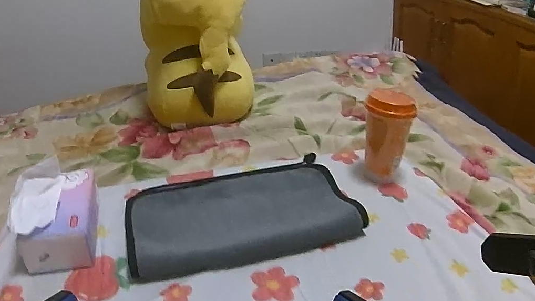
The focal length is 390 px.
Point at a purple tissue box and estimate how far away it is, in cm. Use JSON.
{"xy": [58, 224], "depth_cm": 43.4}
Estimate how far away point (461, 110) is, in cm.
84.3
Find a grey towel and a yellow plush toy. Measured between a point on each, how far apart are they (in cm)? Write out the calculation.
Grey towel: pixel (242, 224), depth ~ 48.4 cm
Yellow plush toy: pixel (194, 40), depth ~ 73.0 cm
Gap across the image ~ 35.7 cm
Depth gap = 73.0 - 48.4 = 24.6 cm
Total distance = sqrt(gap across the image**2 + depth gap**2) = sqrt(35.7**2 + 24.6**2) = 43.4 cm
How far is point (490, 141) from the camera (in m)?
0.70
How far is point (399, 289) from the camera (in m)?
0.39
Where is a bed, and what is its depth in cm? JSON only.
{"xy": [467, 261], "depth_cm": 40.9}
